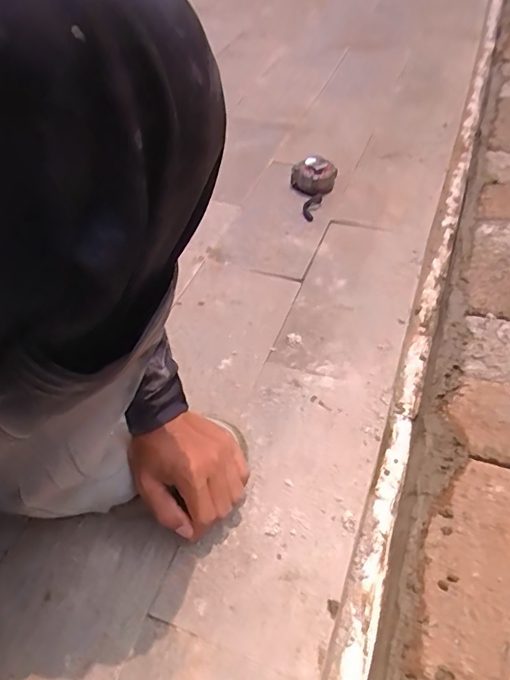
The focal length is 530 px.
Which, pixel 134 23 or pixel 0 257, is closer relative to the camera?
pixel 134 23

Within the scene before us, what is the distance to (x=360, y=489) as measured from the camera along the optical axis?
0.52m

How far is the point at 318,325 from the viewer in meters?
0.66

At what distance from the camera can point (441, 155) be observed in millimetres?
919

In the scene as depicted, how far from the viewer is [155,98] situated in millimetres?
195

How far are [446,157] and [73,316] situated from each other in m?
0.89

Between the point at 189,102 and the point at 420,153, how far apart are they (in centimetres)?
79.6

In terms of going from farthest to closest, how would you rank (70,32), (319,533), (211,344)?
(211,344) → (319,533) → (70,32)

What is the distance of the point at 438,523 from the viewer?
1.579 ft

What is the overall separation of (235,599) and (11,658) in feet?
0.61

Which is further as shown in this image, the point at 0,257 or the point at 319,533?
the point at 319,533

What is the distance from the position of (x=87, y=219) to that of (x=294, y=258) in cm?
56.8

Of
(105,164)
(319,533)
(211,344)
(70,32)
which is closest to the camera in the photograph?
(70,32)

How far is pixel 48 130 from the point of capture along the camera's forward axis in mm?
186

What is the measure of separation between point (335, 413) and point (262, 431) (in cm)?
8.2

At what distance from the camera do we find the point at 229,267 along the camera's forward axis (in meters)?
0.77

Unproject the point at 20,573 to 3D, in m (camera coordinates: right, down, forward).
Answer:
(-0.213, 0.212, 0.481)

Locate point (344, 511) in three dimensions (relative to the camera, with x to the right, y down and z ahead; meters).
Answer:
(0.084, 0.162, 0.498)

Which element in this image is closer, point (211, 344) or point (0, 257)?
point (0, 257)

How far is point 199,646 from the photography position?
1.408 ft

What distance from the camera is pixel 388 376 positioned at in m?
0.60

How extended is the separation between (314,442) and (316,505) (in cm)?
7.2

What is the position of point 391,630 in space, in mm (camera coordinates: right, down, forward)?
(112, 238, 433)
